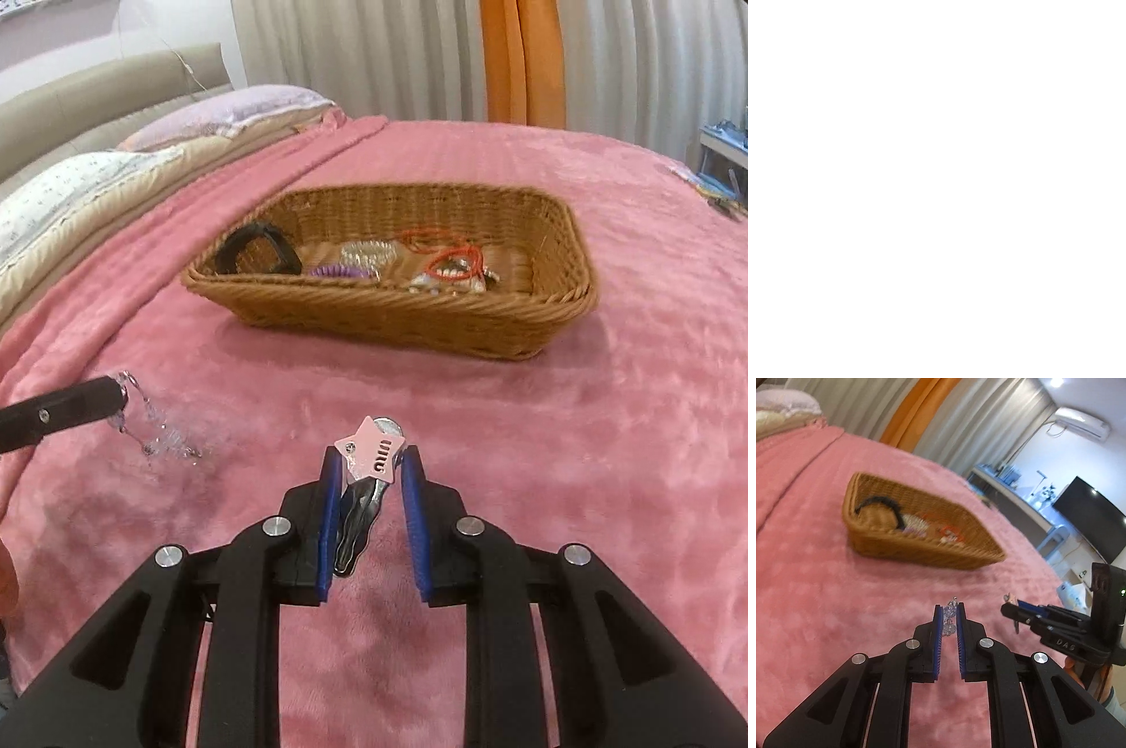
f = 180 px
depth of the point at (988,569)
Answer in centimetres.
around 37.3 centimeters
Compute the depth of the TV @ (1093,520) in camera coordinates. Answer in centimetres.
around 126.4 centimeters
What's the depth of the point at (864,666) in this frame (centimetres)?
around 6.2 centimeters
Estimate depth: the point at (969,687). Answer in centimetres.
around 15.1 centimeters
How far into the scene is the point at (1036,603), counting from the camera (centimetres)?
around 38.1 centimeters
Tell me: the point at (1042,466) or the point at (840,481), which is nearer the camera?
the point at (840,481)
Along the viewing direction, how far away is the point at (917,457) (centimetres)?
around 118.7 centimeters
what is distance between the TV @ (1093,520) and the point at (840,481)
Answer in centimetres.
around 204.7 centimeters
